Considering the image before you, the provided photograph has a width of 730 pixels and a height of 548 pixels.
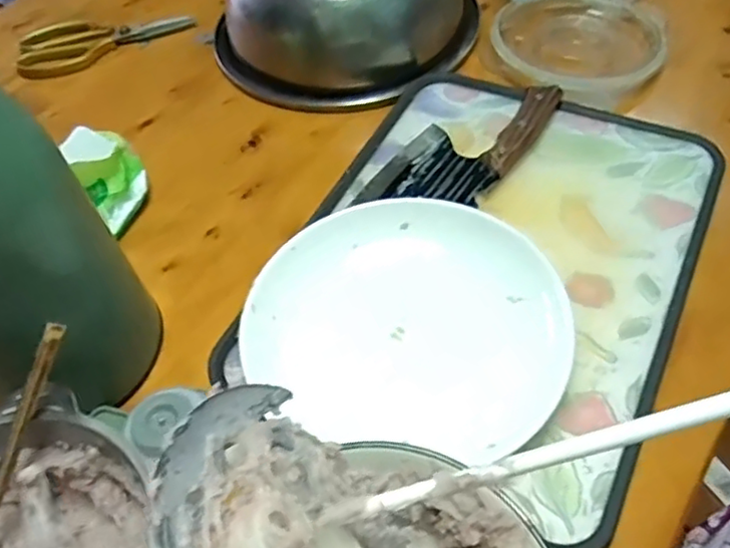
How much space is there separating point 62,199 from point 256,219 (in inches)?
7.71

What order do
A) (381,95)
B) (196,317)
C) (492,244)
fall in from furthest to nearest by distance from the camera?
(381,95) > (196,317) > (492,244)

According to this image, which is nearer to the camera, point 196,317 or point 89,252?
point 89,252

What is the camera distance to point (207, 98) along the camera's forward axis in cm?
68.6

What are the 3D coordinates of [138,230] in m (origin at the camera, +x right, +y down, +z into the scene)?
(-0.202, -0.039, 0.584)

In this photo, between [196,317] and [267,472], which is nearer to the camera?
[267,472]

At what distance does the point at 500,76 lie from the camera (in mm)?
650

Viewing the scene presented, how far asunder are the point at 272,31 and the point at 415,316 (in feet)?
1.19

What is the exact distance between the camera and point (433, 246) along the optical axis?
48.9cm

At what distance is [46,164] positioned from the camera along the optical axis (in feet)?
1.29

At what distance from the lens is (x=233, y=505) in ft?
0.62

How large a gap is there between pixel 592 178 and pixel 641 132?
7.4cm

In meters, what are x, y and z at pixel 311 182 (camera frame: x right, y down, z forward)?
(-0.048, -0.083, 0.591)

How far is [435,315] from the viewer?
1.529 feet

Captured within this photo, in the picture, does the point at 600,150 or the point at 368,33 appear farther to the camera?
the point at 368,33

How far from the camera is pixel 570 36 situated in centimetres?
69.2

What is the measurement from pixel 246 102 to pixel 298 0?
11.4cm

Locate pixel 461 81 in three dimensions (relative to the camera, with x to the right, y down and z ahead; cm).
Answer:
(9.5, -18.8, 63.9)

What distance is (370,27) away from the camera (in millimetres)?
653

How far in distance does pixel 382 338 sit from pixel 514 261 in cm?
10.9

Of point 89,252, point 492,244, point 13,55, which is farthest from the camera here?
point 13,55

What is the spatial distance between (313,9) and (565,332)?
1.348 feet

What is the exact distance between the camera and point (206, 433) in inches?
7.87
